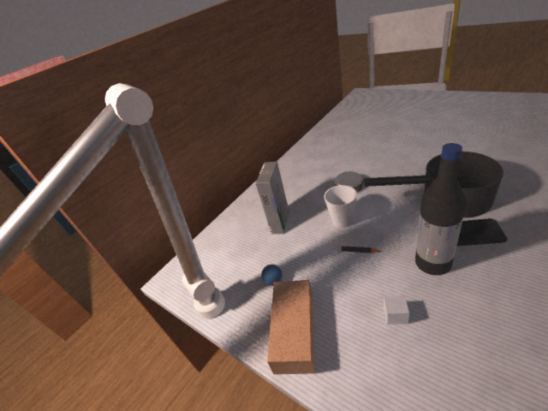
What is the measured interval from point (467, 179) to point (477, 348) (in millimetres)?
502

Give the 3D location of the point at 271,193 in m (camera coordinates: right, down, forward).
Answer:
(-0.005, -0.030, 0.795)

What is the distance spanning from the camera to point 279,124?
1.29m

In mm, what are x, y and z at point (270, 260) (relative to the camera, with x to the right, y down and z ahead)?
(-10, 146, 821)

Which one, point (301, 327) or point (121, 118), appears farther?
point (301, 327)

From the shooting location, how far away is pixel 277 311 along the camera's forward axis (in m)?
0.64

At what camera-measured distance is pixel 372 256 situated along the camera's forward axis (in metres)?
0.76

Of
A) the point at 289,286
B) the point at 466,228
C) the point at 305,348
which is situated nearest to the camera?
the point at 305,348

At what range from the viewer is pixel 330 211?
0.83 metres

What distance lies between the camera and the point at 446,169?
0.54m

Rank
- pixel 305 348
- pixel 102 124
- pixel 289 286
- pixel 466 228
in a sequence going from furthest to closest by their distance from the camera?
pixel 466 228, pixel 289 286, pixel 305 348, pixel 102 124

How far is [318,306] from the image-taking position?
2.262 ft

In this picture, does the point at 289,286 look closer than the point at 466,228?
Yes

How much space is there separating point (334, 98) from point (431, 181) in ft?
3.12

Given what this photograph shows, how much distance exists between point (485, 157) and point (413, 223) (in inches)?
10.14

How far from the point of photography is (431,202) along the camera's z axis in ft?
1.91

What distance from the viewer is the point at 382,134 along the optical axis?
46.70 inches

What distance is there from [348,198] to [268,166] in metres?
0.24

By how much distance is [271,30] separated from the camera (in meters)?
1.12

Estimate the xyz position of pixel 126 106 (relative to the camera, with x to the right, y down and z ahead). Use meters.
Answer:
(-0.208, -0.139, 0.438)

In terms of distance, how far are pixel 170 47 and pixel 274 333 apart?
760 mm

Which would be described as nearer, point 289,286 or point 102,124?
point 102,124

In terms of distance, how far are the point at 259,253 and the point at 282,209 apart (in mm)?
138
